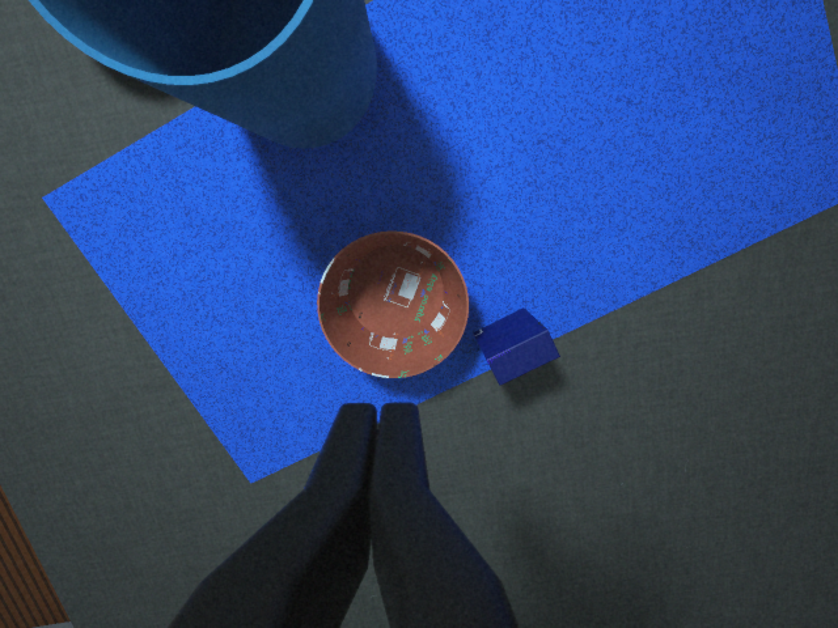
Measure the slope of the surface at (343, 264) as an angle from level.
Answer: 76°
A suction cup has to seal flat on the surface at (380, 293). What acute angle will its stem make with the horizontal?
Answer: 90°
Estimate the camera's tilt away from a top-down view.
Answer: 15°
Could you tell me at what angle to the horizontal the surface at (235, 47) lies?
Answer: 0°
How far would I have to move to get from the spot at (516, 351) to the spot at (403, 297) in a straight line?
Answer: 9.8 centimetres
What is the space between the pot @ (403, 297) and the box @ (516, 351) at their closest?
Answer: 2.0 centimetres
